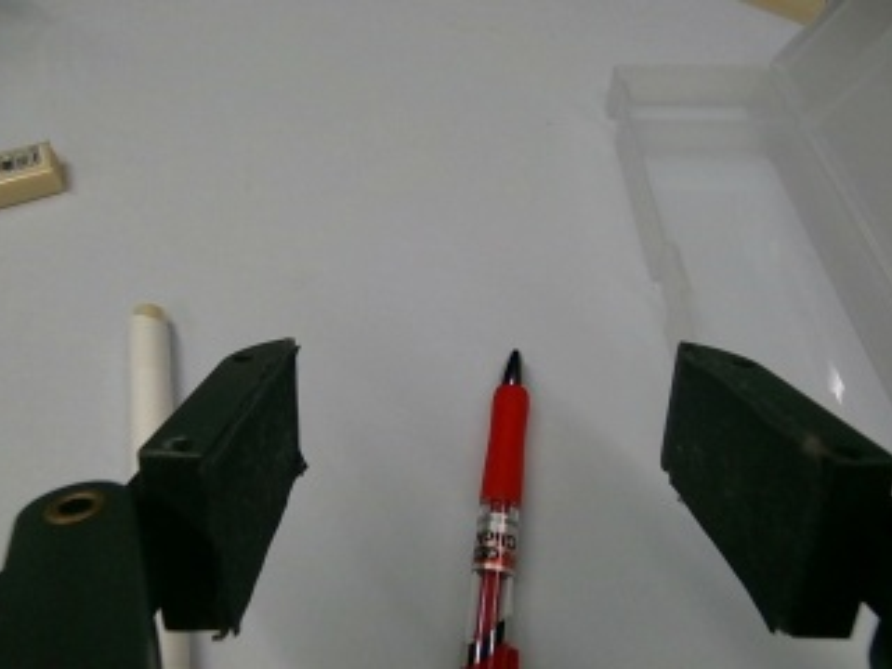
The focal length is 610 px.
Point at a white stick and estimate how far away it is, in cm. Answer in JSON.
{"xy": [151, 369], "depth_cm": 19.8}
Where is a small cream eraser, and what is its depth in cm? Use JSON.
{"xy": [15, 174], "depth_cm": 25.2}
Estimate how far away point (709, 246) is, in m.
0.238
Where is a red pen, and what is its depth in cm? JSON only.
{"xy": [503, 452], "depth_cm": 17.6}
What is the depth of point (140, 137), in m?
0.285
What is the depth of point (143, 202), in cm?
25.8
